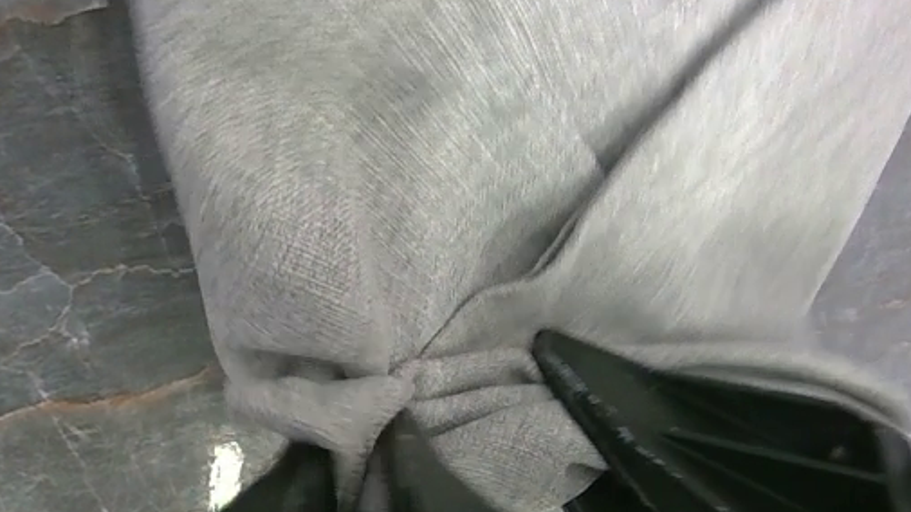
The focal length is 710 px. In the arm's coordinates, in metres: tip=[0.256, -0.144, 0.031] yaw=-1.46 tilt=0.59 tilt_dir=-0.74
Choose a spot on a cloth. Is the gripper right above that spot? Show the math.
Cloth: pixel (460, 127)
Where the gripper would land: (320, 375)
Offset right in the image ≈ 0.032 m
Offset up in the image ≈ 0.055 m
Image right, in the arm's axes = (cos(yaw), sin(yaw)) = (cos(-1.46), sin(-1.46)) = (0.111, -0.994)
Image up, in the arm's axes = (-sin(yaw), cos(yaw)) = (0.994, 0.111)
Move = offset right * image right + offset up * image up = 0.032 * (0.111, -0.994) + 0.055 * (0.994, 0.111) = (0.058, -0.026) m
Target = tip + move = (0.256, -0.144) + (0.058, -0.026) = (0.314, -0.170) m
Distance to move = sqrt(0.058^2 + (-0.026)^2) = 0.064 m
Lined up (within 0.02 m)? 0.064 >= 0.02, so no
